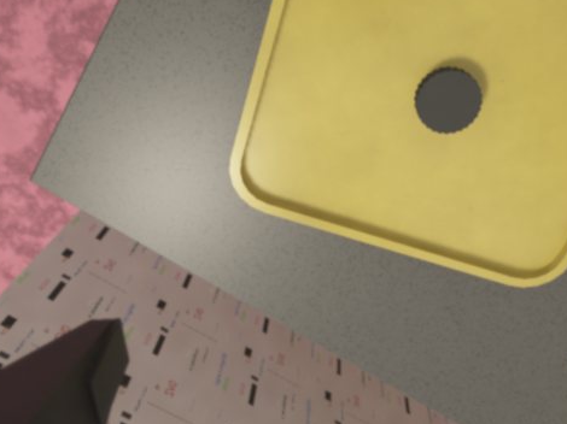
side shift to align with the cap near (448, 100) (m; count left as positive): -0.085
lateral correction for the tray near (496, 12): right
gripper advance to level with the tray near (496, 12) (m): 0.262
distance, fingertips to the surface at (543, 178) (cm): 31.5
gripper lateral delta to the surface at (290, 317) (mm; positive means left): 24
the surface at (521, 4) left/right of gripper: right
